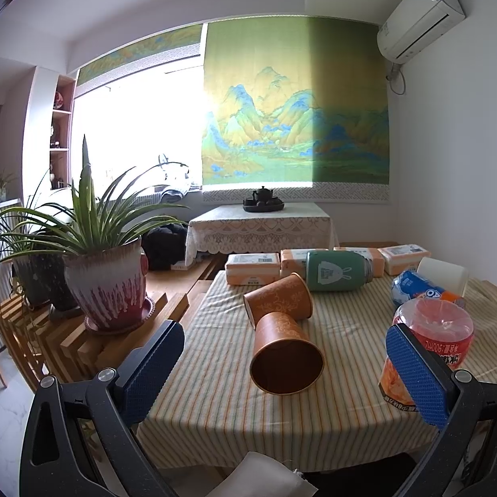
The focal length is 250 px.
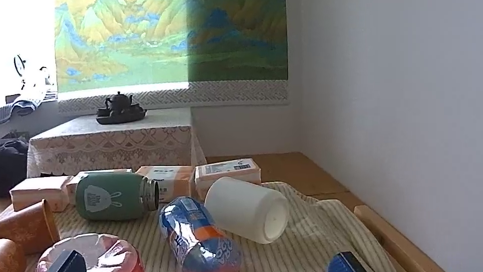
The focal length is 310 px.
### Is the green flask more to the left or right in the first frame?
right

